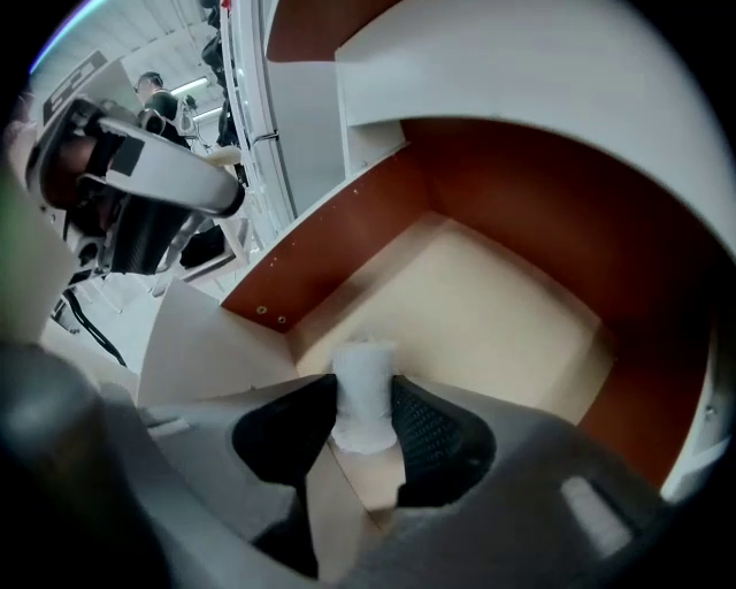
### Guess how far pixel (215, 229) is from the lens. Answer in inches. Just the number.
18.9

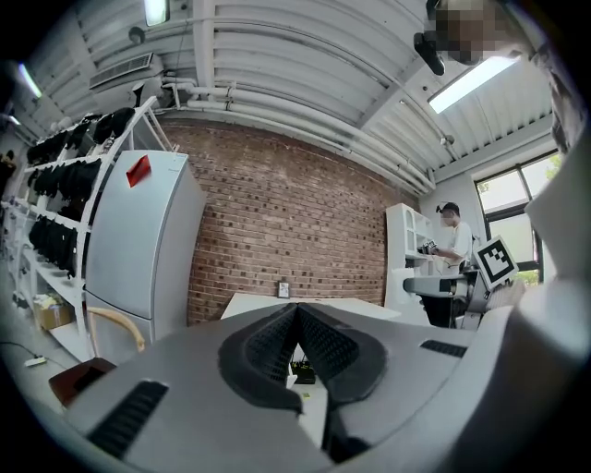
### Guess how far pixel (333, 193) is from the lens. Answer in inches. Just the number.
61.4

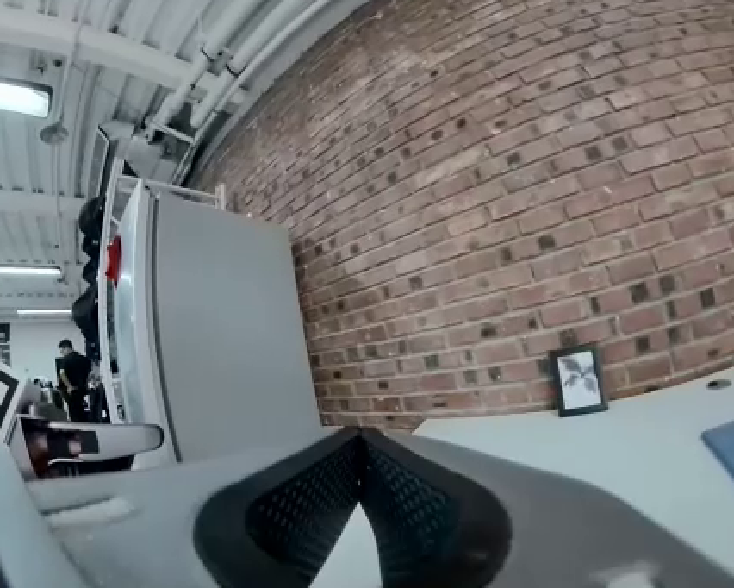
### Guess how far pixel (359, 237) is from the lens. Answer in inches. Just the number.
34.4

